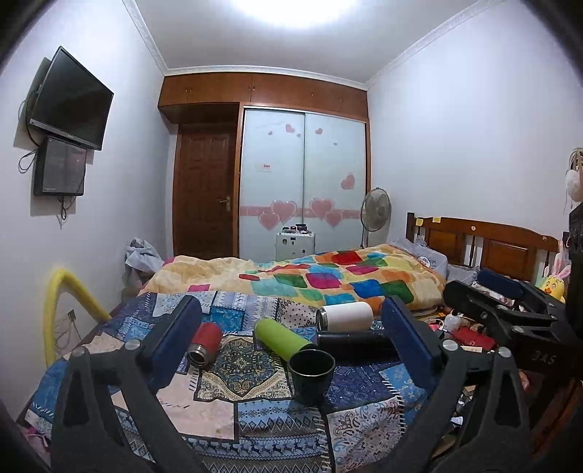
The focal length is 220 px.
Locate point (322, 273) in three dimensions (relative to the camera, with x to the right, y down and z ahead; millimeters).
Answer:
(152, 198, 1128)

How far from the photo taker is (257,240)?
2418 mm

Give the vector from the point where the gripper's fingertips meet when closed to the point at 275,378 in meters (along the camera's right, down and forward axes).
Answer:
(-0.033, 0.247, 0.242)

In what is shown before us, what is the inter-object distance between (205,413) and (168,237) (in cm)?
295.5

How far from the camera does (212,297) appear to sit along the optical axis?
2.484 ft

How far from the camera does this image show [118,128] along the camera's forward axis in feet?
4.155

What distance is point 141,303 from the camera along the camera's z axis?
0.709 meters

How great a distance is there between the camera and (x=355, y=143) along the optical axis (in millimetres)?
2491

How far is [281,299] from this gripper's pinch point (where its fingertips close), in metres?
0.712

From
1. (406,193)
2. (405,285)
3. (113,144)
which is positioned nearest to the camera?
(405,285)

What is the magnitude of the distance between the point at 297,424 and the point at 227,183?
113.70 inches

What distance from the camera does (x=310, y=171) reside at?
2.437 meters

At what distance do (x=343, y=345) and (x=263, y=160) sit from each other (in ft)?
7.283

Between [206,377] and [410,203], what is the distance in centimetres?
204.3

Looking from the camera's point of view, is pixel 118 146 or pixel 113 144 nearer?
pixel 113 144

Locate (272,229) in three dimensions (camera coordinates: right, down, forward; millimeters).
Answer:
(-215, -55, 2433)

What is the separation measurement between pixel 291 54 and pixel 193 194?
2.142 metres

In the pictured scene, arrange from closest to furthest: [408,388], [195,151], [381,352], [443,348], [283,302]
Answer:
[443,348]
[408,388]
[381,352]
[283,302]
[195,151]

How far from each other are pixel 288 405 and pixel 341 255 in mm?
1170

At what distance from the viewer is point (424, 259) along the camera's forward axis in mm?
1292

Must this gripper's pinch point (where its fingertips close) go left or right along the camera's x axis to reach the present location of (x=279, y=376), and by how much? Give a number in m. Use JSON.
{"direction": "left", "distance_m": 0.026}

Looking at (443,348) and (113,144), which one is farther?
(113,144)

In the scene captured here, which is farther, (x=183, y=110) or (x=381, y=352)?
(x=183, y=110)

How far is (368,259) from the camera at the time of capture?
1.334 m

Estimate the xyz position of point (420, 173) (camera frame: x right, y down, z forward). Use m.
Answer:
(1.121, -0.531, 1.680)

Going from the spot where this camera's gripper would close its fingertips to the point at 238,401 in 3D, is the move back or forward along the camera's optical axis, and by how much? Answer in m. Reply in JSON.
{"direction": "forward", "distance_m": 0.165}

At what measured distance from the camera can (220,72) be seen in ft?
6.722
